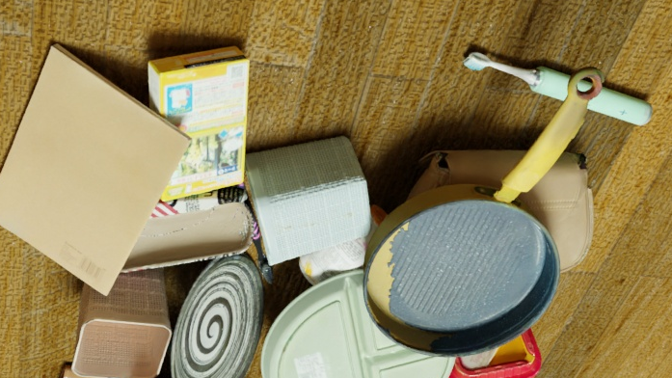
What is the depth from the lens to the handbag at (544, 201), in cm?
94.3
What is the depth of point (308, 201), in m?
0.85
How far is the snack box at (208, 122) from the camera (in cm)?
82.4
